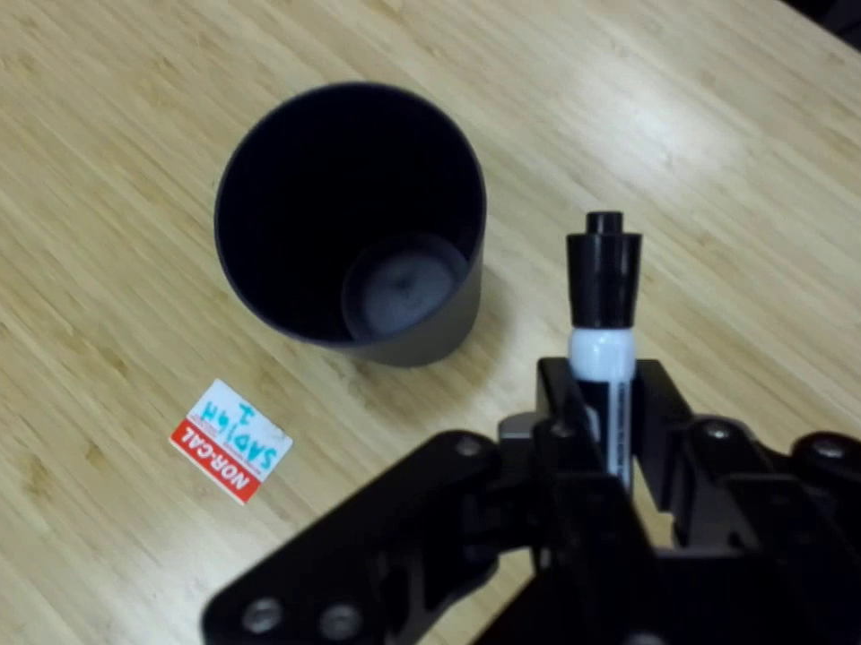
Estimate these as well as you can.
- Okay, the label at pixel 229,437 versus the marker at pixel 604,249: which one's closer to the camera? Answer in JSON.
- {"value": "marker"}
